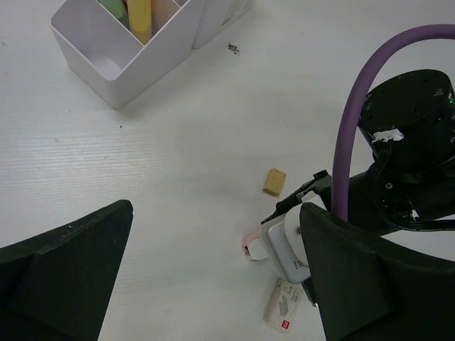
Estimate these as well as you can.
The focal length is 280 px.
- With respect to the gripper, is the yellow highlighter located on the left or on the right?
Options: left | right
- left
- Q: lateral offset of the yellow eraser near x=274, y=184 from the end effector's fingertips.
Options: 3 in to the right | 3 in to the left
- 3 in to the right
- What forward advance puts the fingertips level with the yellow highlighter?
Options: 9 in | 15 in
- 9 in
